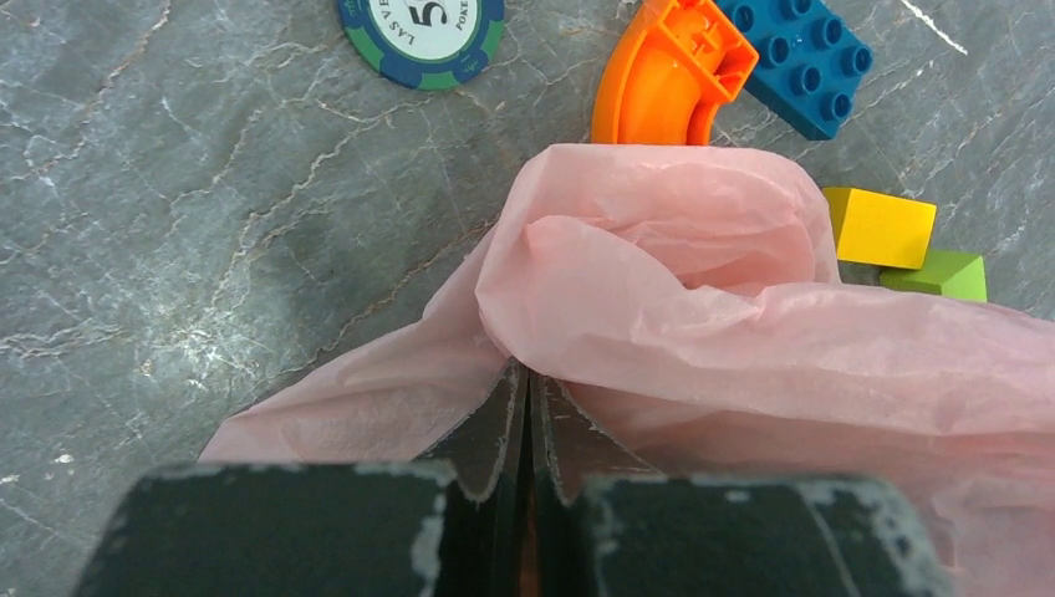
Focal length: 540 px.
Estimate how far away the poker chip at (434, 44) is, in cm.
13.2
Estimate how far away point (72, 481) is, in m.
0.12
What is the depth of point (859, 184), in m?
0.20
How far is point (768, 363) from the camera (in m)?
0.10
